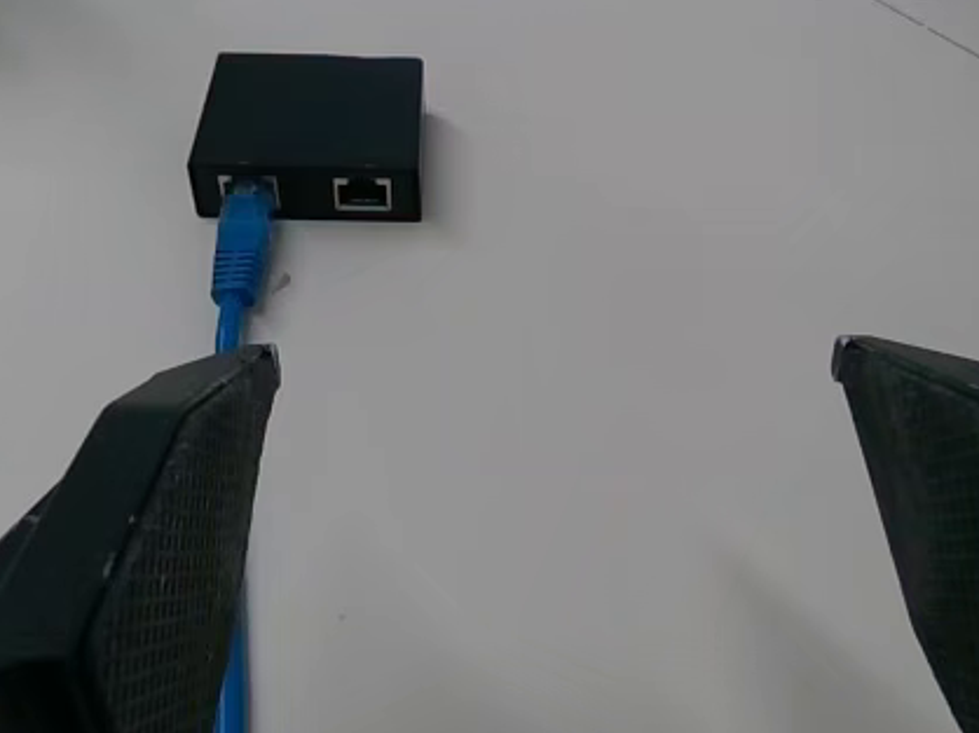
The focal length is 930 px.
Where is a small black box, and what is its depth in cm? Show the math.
Position in the image: (319, 125)
Endpoints: (198, 134), (421, 139)
Apparent size = sqrt((421 - 198)**2 + (139 - 134)**2) = 223 px
Physical size ~ 5.1 cm
Distance = focal length * physical size / apparent size = 930 * 5.1 / 223 = 21.3 cm
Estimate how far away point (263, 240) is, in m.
0.208
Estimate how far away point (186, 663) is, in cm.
7.3
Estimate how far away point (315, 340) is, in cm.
20.0
